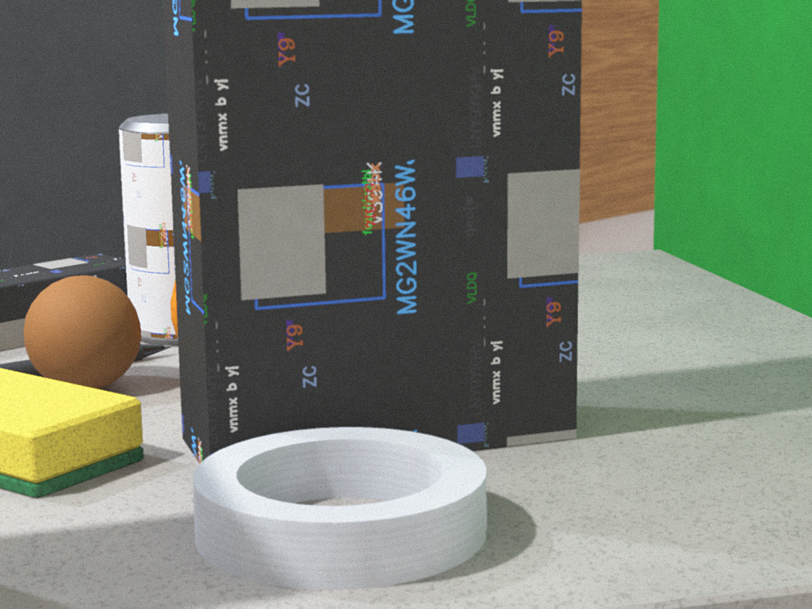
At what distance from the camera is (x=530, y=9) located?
0.637 metres

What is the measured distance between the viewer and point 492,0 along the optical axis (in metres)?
0.631

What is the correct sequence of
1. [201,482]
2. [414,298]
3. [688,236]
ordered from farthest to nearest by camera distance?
1. [688,236]
2. [414,298]
3. [201,482]

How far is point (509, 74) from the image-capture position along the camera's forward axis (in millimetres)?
640

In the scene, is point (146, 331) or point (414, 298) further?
point (146, 331)

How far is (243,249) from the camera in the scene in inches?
24.34

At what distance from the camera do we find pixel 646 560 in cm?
54.8

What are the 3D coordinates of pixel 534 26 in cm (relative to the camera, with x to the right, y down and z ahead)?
(5.2, -11.4, 63.9)

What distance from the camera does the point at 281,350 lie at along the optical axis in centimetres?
63.2

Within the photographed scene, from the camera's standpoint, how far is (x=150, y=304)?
85.4 centimetres

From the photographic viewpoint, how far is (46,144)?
135.0 cm

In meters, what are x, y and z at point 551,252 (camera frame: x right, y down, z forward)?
(0.062, -0.022, 0.662)

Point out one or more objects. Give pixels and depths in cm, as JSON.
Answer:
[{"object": "ball", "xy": [82, 332], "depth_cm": 74.1}]

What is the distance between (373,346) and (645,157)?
17.047 ft

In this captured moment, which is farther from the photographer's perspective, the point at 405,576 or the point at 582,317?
the point at 582,317

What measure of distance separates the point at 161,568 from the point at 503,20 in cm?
25.8

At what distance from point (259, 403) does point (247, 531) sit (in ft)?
0.359

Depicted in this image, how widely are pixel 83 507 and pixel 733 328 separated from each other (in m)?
0.421
